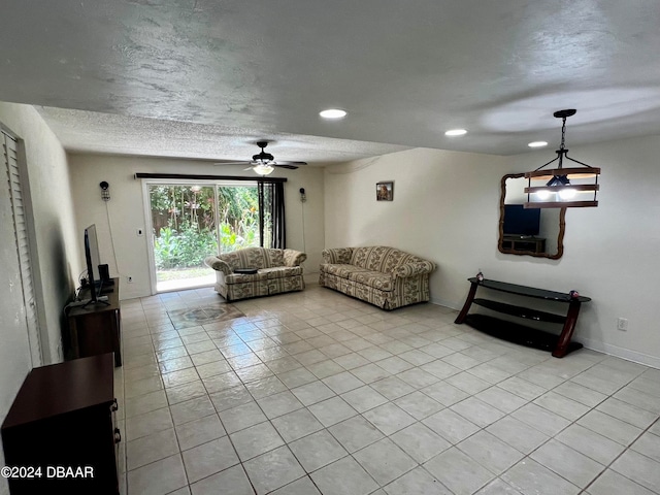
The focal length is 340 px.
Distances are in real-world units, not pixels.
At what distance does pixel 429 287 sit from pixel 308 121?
12.0 feet

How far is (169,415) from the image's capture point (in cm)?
248

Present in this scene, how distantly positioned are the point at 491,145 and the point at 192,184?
497 cm

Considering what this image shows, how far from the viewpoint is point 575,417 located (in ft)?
7.90

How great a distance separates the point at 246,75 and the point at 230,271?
4.32 m

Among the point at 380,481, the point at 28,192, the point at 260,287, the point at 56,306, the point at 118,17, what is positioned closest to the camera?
the point at 118,17

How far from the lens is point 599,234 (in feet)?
11.0

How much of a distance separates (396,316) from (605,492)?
2.90 m

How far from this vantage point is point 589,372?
3027 millimetres

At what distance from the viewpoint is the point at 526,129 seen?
8.51 feet

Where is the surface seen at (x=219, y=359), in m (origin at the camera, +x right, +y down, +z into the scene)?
(-1.11, 1.12, 3.37)

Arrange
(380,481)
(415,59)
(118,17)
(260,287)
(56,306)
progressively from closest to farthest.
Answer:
1. (118,17)
2. (415,59)
3. (380,481)
4. (56,306)
5. (260,287)

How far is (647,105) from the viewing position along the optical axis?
6.66 ft

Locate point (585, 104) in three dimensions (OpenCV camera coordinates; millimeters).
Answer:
(1504, -842, 1975)

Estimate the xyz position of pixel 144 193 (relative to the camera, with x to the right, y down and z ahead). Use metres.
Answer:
(-3.13, -0.91, 5.66)

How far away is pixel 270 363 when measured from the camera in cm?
327

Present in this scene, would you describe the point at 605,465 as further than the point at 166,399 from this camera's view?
No

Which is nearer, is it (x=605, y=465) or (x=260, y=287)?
(x=605, y=465)

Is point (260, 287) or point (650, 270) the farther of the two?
point (260, 287)

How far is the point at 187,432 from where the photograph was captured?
2289 mm

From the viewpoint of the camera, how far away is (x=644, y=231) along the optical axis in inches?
121

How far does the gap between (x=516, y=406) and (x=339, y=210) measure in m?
5.10

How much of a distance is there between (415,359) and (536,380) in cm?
104
